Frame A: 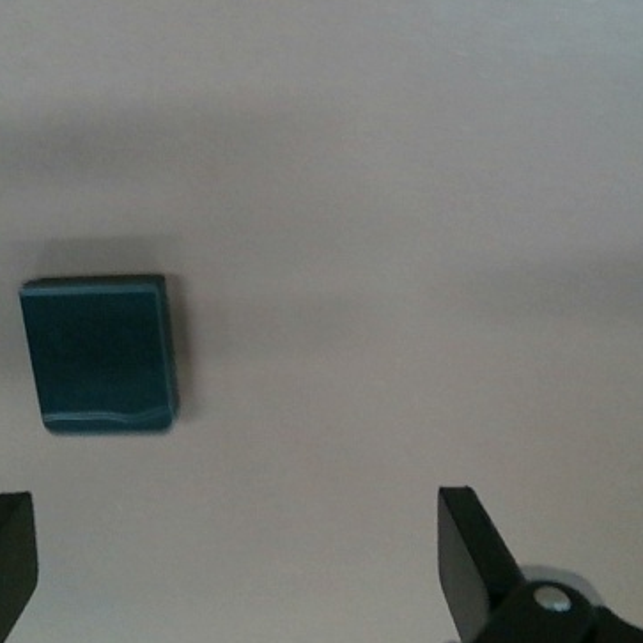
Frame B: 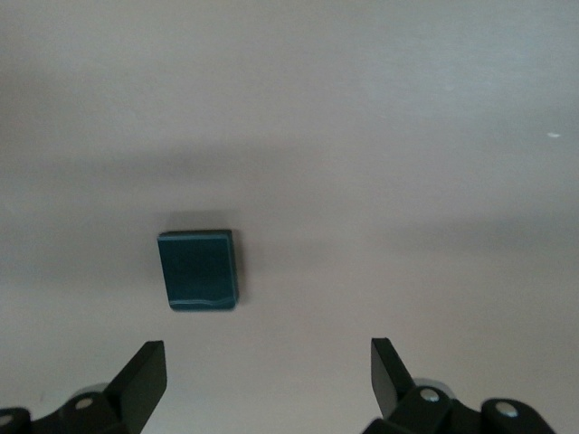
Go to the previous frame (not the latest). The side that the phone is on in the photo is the left.
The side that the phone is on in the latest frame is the left.
